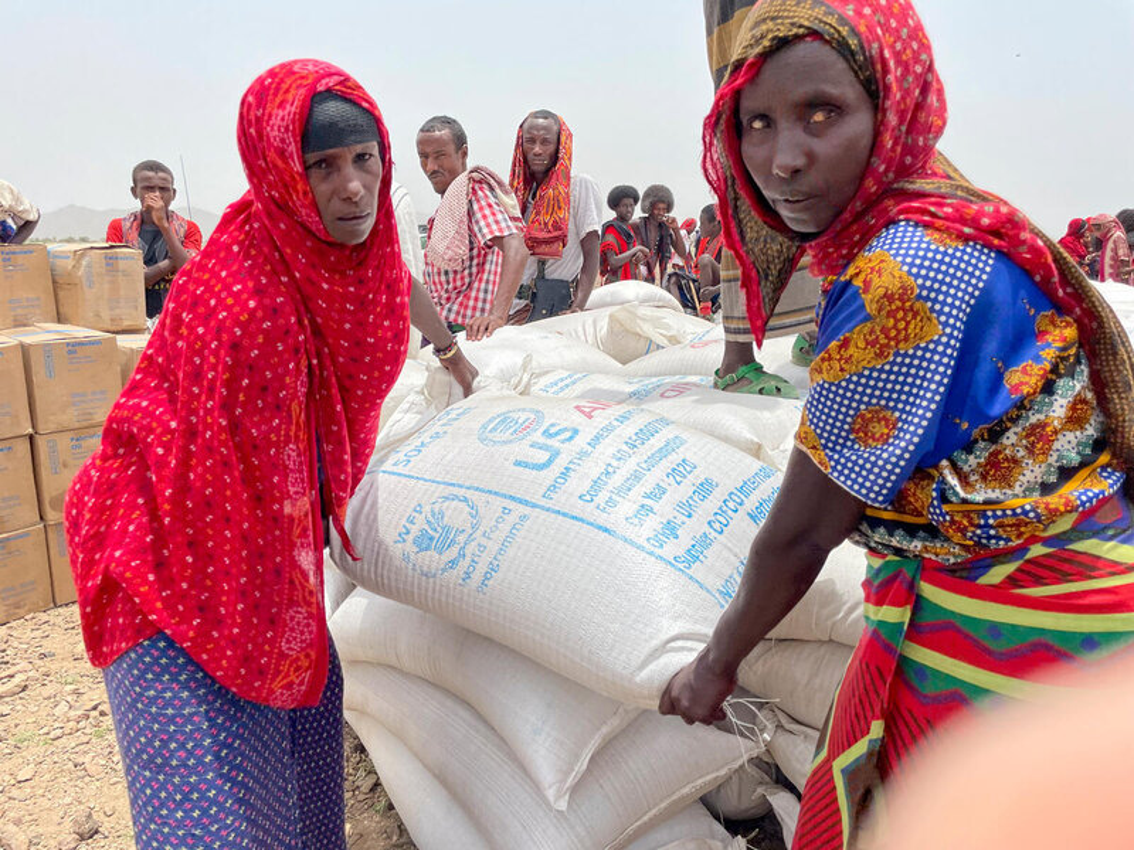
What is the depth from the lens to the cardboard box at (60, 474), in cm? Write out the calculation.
Opposite edges: (61, 431), (61, 521)
Real size parallel to the image plane ≈ 30.0 cm
Size in pixels = 521 - 431 = 90 px
Focal length ≈ 880 px
Depth = focal length · real size / size in pixels = 880 · 30.0 / 90 = 293.3 cm
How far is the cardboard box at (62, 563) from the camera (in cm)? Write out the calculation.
Opposite edges: (51, 523), (66, 604)
Real size parallel to the image plane ≈ 28.0 cm
Size in pixels = √((66 - 51)² + (604 - 523)²) = 82 px
Depth = focal length · real size / size in pixels = 880 · 28.0 / 82 = 300.5 cm
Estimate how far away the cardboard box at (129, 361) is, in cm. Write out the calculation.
Opposite edges: (126, 333), (126, 384)
Real size parallel to the image plane ≈ 19.0 cm
Size in pixels = 384 - 333 = 51 px
Depth = focal length · real size / size in pixels = 880 · 19.0 / 51 = 327.8 cm
